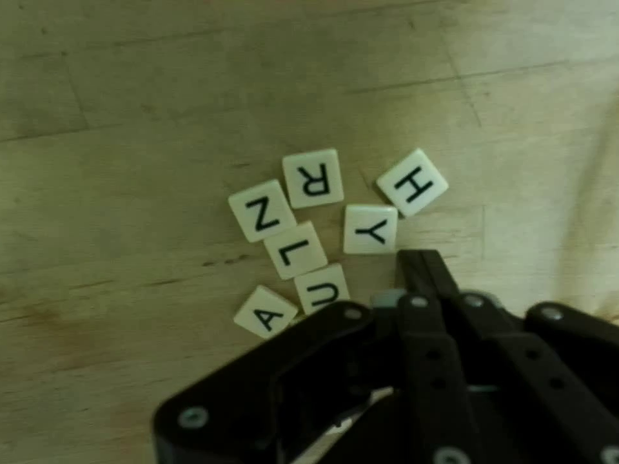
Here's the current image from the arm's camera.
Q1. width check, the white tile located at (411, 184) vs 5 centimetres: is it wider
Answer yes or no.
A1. no

